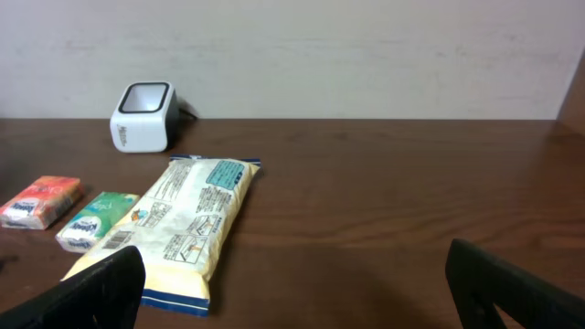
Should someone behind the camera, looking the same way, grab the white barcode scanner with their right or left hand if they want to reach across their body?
right
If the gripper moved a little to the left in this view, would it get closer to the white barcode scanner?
yes
